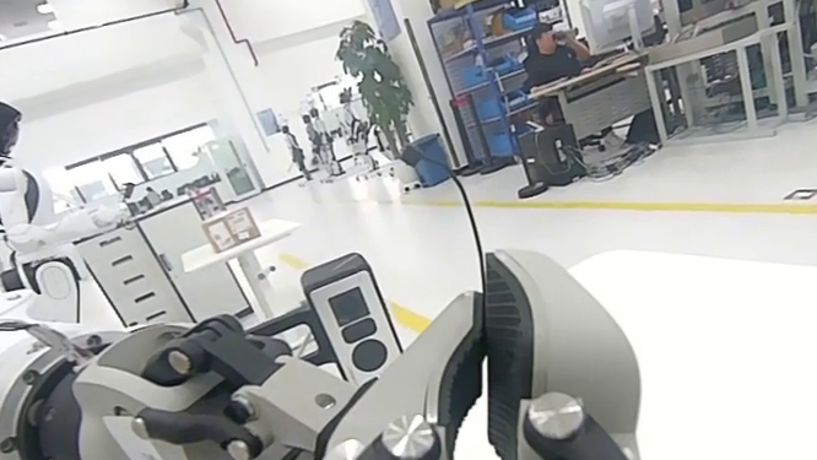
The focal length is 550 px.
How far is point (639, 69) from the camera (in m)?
4.027
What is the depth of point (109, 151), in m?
6.030
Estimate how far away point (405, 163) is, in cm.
545.0
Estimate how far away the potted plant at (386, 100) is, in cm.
529.8
